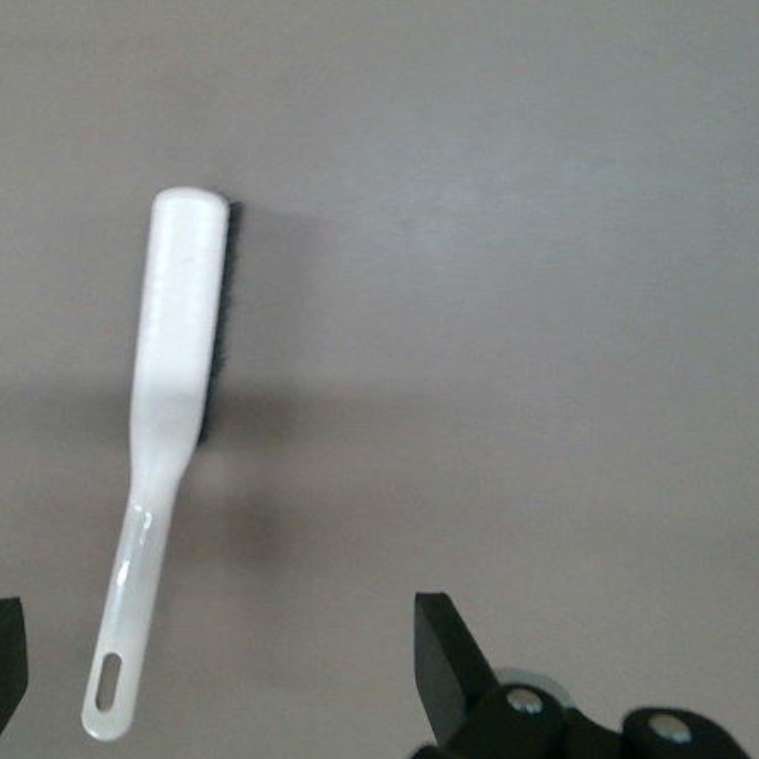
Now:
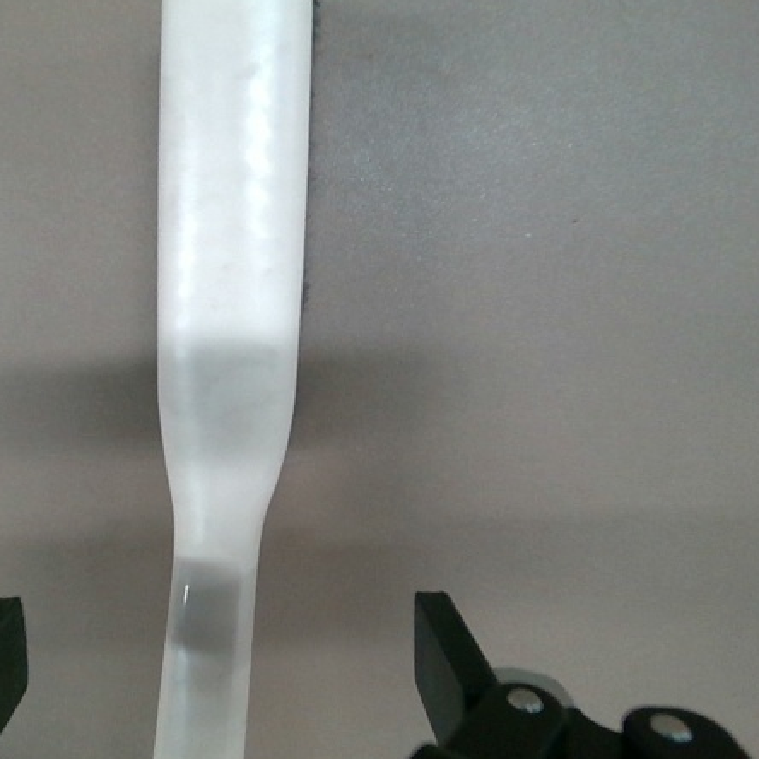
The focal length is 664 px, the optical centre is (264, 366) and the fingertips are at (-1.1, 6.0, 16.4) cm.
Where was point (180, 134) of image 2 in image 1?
[153, 283]
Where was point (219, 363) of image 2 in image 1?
[163, 398]
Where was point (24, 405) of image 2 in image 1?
[52, 410]
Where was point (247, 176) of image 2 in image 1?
[186, 310]
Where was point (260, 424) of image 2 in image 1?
[180, 434]
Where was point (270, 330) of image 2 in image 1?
[195, 382]
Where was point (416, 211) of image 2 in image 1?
[291, 319]
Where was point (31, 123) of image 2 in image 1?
[77, 247]
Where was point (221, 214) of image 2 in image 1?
[171, 326]
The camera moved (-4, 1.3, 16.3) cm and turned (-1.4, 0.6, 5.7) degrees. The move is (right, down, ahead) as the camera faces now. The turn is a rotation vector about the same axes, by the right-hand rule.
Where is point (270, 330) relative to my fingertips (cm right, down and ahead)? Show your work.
Same point in image 1: (195, 382)
Lens distortion: small
Without the rotation = (195, 382) rotated by (1.4, -0.6, -5.7) degrees = (189, 373)
Shift in x = 189 - 270 = -81 px
Pixels from centre = 189 - 264 = -75 px
Depth = (focal length * move right - pixels from centre * move ahead) / shift = (664 * (-4) - (-75) * 16.3) / (-81) = (-2656 - (-1222.5)) / (-81) = -1433.5 / (-81) = 17.7 cm
Right of the camera = (x - centre x) * depth / focal length = (270 - 264) * 17.7 / 664 = 0.2 cm
Down from the camera = (y - centre y) * depth / focal length = (330 - 366) * 17.7 / 664 = -1.0 cm
Offset = (right, down, depth) - fingertips = (0.2, -1.0, 17.7) - (-1.1, 6.0, 16.4) = (1.3, -7.0, 1.3) cm
Would the fingertips close on that exact spot? no
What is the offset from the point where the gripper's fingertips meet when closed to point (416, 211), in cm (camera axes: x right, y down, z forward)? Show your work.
Same point in image 1: (291, 319)
Lens distortion: small
Without the rotation = (291, 319) rotated by (1.4, -0.6, -5.7) degrees = (278, 301)
Shift in x = 278 - 416 = -138 px
Pixels from centre = 278 - 264 = 14 px
Depth = (focal length * move right - pixels from centre * move ahead) / shift = (664 * (-4) - 14 * 16.3) / (-138) = (-2656 - 228.2) / (-138) = -2884.2 / (-138) = 20.9 cm
Right of the camera = (x - centre x) * depth / focal length = (416 - 264) * 20.9 / 664 = 4.8 cm
Down from the camera = (y - centre y) * depth / focal length = (211 - 366) * 20.9 / 664 = -4.9 cm
Offset = (right, down, depth) - fingertips = (4.8, -4.9, 20.9) - (-1.1, 6.0, 16.4) = (5.9, -10.9, 4.5) cm
Would the fingertips close on that exact spot? no
